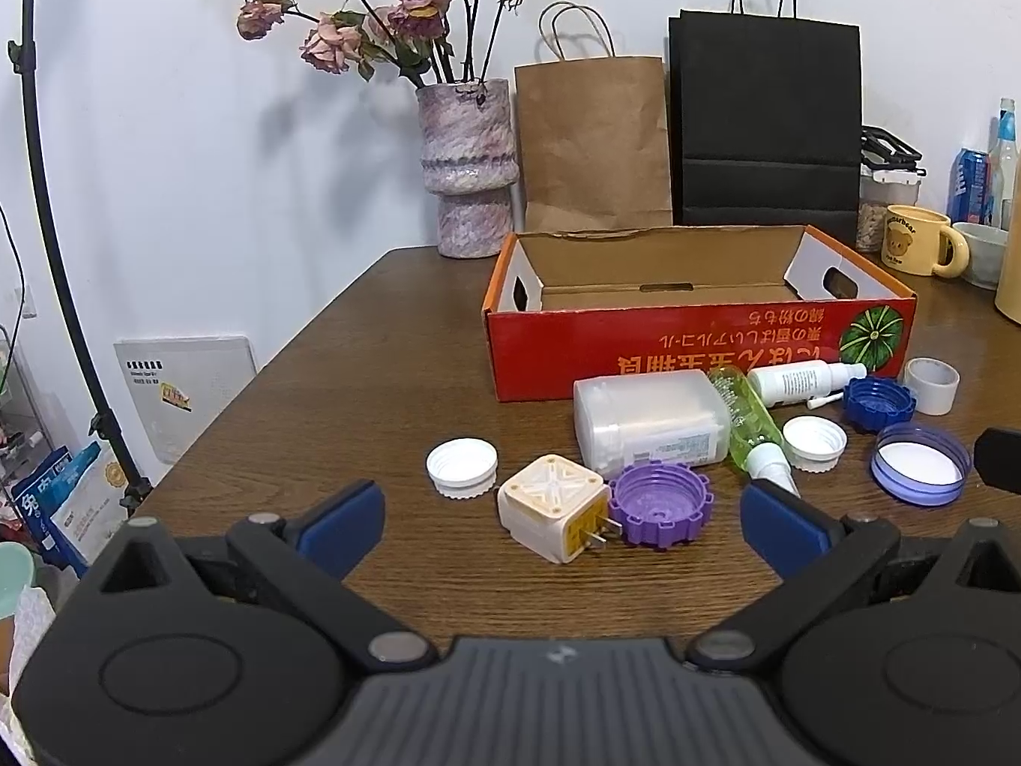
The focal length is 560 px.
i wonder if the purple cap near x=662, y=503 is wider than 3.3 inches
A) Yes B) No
B) No
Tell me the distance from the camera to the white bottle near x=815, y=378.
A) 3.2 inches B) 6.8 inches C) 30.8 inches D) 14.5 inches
D) 14.5 inches
